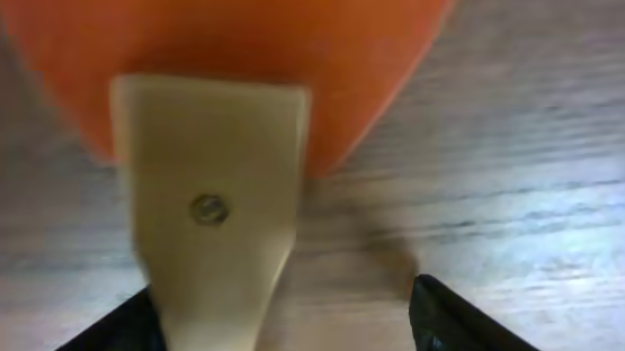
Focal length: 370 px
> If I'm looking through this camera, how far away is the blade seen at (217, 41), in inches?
I'd say 2.4 in.
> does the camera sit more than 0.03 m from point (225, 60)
Yes
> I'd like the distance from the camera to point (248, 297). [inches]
Somewhere near 2.9 in.
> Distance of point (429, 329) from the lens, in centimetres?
It's 8.5 cm away.
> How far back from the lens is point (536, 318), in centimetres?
I'd say 10.8 cm.
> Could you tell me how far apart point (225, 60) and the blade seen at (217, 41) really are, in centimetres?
About 0.3 cm.
